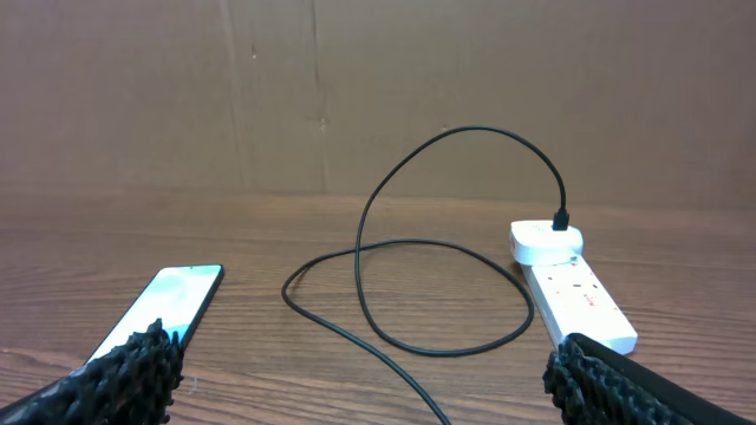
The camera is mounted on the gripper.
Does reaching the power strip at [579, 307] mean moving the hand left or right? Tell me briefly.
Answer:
Going by the photo, right.
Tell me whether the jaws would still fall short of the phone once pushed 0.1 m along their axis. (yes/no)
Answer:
yes
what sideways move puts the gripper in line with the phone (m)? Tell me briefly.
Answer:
Close to 0.208 m left.
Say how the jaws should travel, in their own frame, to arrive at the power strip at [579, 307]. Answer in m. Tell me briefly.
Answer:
Move 0.181 m right, 0.148 m down and 0.203 m forward.
